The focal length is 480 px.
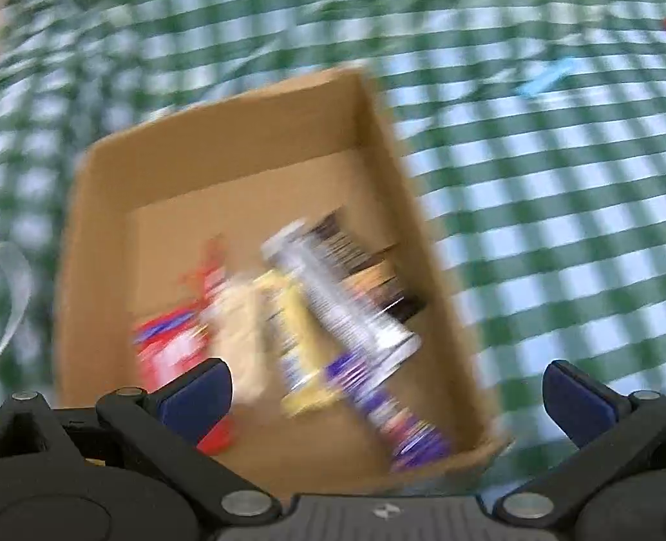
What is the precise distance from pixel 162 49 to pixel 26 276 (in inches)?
14.90

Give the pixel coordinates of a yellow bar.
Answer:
(292,332)

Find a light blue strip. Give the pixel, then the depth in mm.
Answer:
(549, 75), 502 mm

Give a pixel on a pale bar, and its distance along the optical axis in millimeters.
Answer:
[240, 327], 367 millimeters

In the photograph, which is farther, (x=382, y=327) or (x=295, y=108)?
(x=295, y=108)

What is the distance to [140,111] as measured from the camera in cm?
58.2

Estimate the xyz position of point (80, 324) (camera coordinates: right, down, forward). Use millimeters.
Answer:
(-197, 43, 333)

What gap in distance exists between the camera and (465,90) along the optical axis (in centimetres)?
51.3

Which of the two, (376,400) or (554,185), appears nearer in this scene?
(376,400)

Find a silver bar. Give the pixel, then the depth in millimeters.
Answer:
(339, 295), 366 millimeters

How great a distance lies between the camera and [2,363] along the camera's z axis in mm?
320

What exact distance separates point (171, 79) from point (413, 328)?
481mm

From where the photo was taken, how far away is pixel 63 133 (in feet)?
1.520

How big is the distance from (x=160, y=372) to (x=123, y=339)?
0.049 m

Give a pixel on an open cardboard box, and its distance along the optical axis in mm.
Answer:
[411,203], 328 mm

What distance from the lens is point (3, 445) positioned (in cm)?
7.6

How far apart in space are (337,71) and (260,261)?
179 mm

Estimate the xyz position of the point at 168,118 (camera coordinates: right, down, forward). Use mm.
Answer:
(-150, -133, 396)

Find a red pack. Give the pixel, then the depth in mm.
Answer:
(169, 344), 389 mm

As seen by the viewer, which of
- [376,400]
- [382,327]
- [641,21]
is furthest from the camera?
[641,21]

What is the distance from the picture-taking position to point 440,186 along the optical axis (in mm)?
463

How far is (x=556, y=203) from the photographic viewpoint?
426 mm

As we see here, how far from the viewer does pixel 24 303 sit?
359 millimetres
